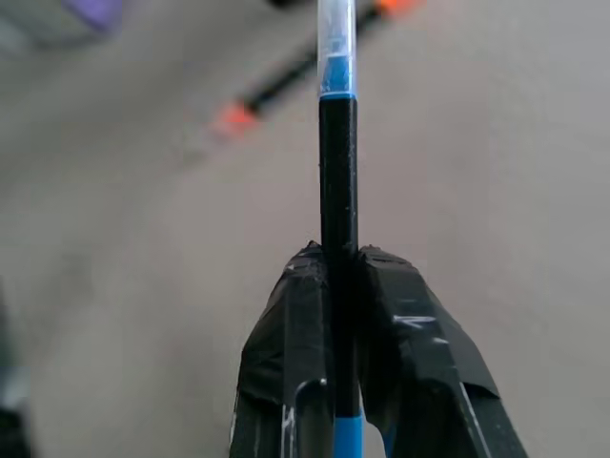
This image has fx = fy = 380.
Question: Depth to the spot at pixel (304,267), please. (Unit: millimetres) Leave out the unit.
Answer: 81

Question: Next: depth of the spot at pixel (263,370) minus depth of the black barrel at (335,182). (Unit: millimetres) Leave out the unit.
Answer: -32

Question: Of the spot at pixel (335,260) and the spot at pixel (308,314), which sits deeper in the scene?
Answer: spot at pixel (335,260)

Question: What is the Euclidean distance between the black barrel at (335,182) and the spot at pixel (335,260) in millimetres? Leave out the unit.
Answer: 19

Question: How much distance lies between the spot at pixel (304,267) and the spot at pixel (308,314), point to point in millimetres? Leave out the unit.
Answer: 17

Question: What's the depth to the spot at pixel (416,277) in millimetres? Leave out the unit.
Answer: 75

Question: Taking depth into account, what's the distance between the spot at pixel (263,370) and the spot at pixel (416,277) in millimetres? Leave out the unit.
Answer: 35

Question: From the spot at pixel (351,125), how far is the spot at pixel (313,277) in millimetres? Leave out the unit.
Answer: 40

